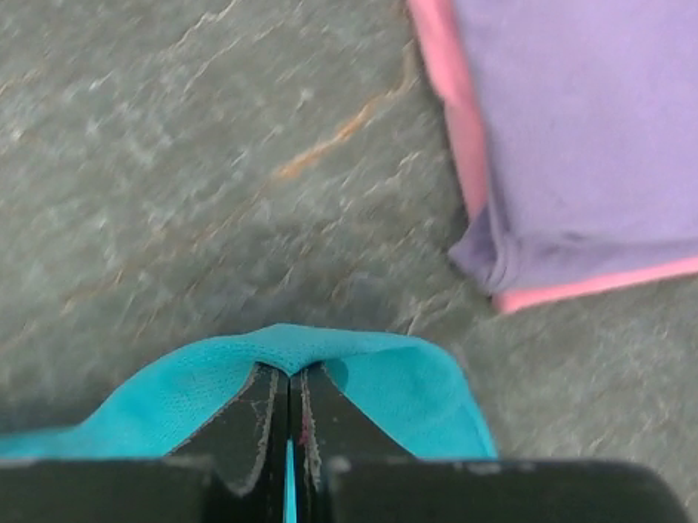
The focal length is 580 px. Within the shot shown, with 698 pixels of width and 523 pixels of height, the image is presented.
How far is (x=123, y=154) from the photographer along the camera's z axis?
0.26 m

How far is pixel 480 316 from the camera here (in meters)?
0.26

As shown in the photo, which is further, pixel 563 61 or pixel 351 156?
pixel 351 156

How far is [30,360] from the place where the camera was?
0.789 ft

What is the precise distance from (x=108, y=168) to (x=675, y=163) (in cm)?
23.9

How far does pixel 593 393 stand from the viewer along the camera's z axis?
0.848 feet

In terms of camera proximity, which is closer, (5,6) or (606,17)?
(606,17)

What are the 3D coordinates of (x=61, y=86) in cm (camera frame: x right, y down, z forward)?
(-13.6, -8.3, 26.3)

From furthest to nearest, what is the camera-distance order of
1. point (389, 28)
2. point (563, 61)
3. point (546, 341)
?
point (389, 28)
point (546, 341)
point (563, 61)

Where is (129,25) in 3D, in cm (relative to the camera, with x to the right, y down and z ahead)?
(-10.5, -11.3, 27.1)

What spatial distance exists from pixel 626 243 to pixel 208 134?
0.601ft

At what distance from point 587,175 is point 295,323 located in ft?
0.43

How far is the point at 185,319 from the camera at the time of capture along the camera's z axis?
0.25 meters

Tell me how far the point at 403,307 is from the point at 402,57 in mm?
119

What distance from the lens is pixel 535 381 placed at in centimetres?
25.7

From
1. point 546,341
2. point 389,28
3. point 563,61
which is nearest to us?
point 563,61

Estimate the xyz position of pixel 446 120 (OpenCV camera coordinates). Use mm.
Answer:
(45, -65, 275)

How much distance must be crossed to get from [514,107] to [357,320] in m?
0.11

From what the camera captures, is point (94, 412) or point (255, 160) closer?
point (94, 412)

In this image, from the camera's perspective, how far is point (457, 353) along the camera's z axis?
257 mm

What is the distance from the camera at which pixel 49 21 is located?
0.27 metres

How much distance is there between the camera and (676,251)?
0.25 m

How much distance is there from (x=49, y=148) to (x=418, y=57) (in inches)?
7.03
